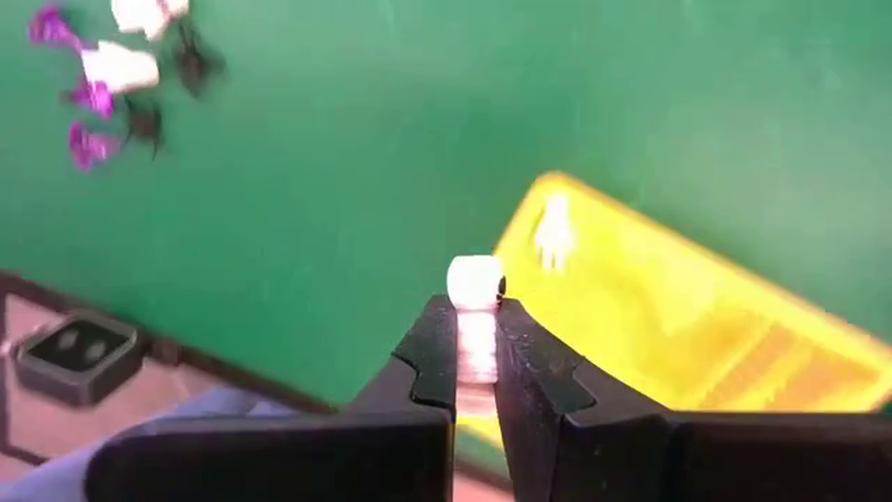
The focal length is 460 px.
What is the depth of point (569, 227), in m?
0.219
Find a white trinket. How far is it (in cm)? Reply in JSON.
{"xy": [474, 279], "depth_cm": 10.4}
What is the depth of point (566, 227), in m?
0.219
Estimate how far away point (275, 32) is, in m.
0.208
